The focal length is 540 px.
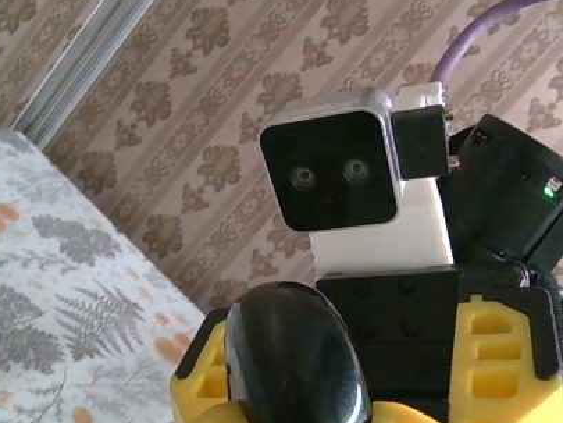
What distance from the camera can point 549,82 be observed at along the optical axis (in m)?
0.694

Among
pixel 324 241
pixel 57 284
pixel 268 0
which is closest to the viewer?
pixel 324 241

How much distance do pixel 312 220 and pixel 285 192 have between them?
0.014 meters

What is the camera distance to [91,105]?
83.8 cm

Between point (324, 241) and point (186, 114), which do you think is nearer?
point (324, 241)

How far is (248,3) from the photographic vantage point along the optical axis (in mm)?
771

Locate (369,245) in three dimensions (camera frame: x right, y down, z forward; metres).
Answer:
(0.033, 0.013, 0.203)

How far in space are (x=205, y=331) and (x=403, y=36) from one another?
0.637 meters

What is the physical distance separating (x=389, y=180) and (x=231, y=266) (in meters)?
0.635

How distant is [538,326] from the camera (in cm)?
14.4

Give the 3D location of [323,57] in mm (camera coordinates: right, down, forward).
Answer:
(58, -210, 750)

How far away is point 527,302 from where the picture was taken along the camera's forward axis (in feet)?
0.507

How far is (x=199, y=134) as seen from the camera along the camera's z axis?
0.799 m

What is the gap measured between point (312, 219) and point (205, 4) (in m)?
0.677

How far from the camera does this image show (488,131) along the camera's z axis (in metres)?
0.247

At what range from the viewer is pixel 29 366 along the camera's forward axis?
0.453 metres

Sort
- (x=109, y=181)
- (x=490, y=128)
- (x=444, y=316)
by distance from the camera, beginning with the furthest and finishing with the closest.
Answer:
(x=109, y=181)
(x=490, y=128)
(x=444, y=316)

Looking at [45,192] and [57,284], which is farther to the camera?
[45,192]

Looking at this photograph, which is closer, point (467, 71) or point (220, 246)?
point (467, 71)

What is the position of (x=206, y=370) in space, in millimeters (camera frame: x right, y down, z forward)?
(-22, 47, 159)

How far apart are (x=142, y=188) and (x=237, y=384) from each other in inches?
30.16

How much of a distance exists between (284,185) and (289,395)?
0.367 ft

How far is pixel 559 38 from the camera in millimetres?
689
